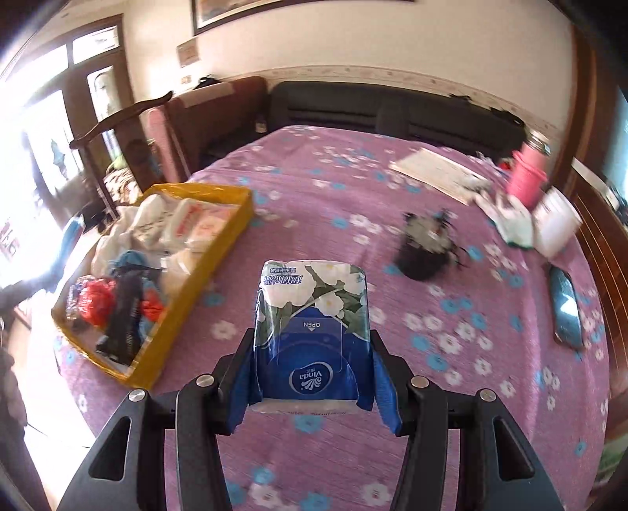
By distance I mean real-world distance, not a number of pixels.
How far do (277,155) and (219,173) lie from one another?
0.511 ft

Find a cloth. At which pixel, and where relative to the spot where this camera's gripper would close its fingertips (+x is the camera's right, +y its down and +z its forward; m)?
(510, 220), offset (0.345, -0.124, 0.172)

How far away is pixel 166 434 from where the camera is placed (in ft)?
0.513

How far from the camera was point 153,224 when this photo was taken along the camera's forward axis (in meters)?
0.316

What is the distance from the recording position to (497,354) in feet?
0.634

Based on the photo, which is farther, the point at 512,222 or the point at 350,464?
the point at 512,222

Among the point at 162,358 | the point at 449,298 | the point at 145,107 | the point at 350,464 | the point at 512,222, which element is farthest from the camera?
the point at 145,107

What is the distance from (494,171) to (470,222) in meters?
0.315

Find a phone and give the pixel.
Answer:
(565, 310)

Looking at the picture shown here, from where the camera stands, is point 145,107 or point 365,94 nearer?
point 145,107

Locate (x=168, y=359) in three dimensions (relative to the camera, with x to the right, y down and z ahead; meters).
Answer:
(-0.150, 0.093, 0.211)

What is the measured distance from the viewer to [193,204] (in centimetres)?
33.6

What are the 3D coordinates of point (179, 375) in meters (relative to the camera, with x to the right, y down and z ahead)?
(-0.130, 0.104, 0.200)

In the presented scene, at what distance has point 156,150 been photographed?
111.9 centimetres

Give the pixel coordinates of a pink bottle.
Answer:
(527, 173)

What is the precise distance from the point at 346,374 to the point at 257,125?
5.965 ft

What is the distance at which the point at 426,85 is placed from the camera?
1079 millimetres

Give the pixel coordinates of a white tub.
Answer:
(555, 221)

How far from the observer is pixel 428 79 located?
1041 mm

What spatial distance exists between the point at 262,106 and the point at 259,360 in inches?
73.96

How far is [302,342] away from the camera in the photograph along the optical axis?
0.322 feet

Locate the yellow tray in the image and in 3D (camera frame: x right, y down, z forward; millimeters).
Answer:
(219, 251), at (-112, -25, 285)

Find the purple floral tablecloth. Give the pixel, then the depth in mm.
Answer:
(451, 325), 225 mm
